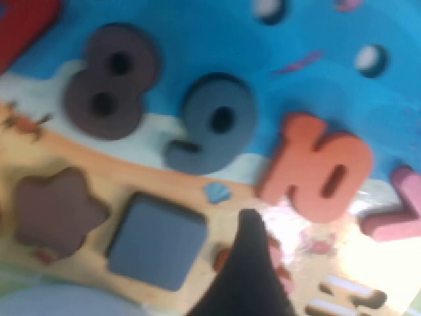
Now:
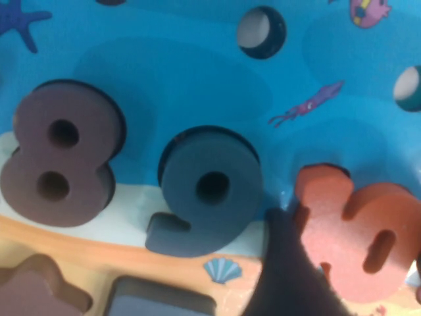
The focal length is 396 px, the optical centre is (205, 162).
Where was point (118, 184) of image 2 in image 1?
[148, 113]
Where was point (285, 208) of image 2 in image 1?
[271, 145]
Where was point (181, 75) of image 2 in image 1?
[208, 30]
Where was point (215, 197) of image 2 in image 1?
[222, 129]
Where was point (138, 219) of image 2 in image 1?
[159, 144]
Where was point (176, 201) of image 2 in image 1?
[194, 127]
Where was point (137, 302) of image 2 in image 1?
[152, 210]
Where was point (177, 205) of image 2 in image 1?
[193, 130]
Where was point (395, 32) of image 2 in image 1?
[360, 18]
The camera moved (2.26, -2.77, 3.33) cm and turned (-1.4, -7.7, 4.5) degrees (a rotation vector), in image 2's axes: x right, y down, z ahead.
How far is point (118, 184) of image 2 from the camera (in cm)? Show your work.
Match in image 1: (148, 113)
Lens distortion: small
Corrected for the turn = (148, 113) rotated by (1.4, 7.7, -4.5) degrees = (197, 106)
Parallax in x = 197 − 118 = 79 px
Pixels from centre = 197 − 205 = -8 px
Depth = (focal length × move right − pixels from centre × move ahead) ÷ parallax = (396 × 2.26 − (-8) × 3.33) ÷ 79 = (894.96 − (-26.64)) ÷ 79 = 921.6 ÷ 79 = 11.7 cm
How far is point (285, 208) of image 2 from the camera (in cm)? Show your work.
Match in image 1: (271, 145)
Lens distortion: small
Corrected for the turn = (271, 145) rotated by (1.4, 7.7, -4.5) degrees = (325, 127)
Parallax in y = 127 − 208 = -81 px
Pixels from centre = 127 − 162 = -35 px
Depth = (focal length × move down − pixels from centre × move ahead) ÷ parallax = (396 × (-2.77) − (-35) × 3.33) ÷ (-81) = (-1096.92 − (-116.55)) ÷ (-81) = -980.37 ÷ (-81) = 12.1 cm
